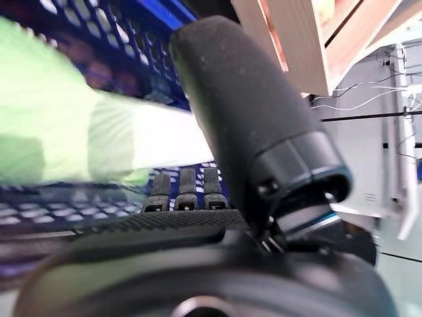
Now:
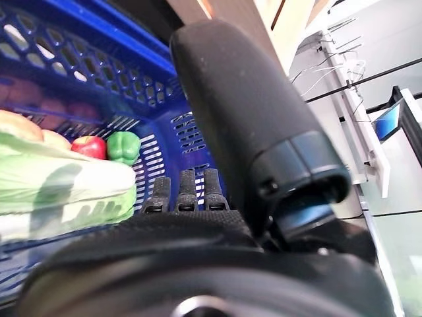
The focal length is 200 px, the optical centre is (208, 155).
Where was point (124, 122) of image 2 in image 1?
[160, 97]
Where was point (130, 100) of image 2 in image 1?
[169, 80]
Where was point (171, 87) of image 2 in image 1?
hidden
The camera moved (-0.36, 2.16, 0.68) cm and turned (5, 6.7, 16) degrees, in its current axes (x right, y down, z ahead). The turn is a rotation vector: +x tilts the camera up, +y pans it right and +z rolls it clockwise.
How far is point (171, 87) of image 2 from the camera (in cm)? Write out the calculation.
Same point in image 1: hidden, so can't triangulate
Estimated depth ~ 35.4 cm
